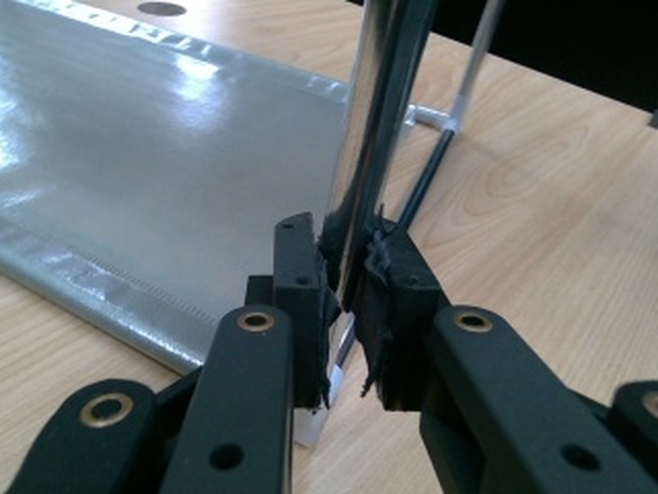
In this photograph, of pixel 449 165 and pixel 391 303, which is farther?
pixel 449 165

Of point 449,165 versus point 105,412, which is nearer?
point 105,412

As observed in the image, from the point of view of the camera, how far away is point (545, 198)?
0.941 feet

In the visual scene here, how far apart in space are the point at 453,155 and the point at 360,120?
24.7cm

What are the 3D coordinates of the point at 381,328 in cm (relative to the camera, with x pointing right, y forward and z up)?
(0.9, 8.1, -1.5)

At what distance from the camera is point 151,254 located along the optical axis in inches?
7.48

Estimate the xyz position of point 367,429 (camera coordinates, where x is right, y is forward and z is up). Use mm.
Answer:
(12, 150, -61)

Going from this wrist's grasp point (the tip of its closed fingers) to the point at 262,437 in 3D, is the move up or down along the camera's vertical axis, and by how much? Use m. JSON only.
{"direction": "down", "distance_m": 0.020}

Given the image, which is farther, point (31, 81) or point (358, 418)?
point (31, 81)

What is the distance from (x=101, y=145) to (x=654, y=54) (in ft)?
2.957

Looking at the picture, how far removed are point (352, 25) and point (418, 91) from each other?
176 millimetres

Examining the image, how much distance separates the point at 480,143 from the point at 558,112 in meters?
0.129

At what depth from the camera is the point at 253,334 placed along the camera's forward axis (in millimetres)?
70

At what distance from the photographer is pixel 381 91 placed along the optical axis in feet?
0.241

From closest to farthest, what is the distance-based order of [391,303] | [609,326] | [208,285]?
[391,303], [208,285], [609,326]

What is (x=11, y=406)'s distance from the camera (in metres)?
0.131

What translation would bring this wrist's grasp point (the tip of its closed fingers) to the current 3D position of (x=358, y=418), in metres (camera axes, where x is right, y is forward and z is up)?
(0.009, 0.041, -0.056)

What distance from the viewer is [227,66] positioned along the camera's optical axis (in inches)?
14.07

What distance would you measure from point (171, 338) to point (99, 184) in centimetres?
10.6

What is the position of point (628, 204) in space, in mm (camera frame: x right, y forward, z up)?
(190, 299, 27)

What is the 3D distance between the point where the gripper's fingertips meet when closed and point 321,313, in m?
0.033

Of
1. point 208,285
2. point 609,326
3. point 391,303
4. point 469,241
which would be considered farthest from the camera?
point 469,241

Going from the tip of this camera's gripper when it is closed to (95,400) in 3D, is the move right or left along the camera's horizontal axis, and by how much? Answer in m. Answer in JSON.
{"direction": "left", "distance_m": 0.031}

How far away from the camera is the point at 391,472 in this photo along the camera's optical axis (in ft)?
0.463

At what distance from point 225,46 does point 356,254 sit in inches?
14.23

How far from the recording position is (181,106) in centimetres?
29.5

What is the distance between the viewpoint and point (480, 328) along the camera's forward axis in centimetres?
7.4
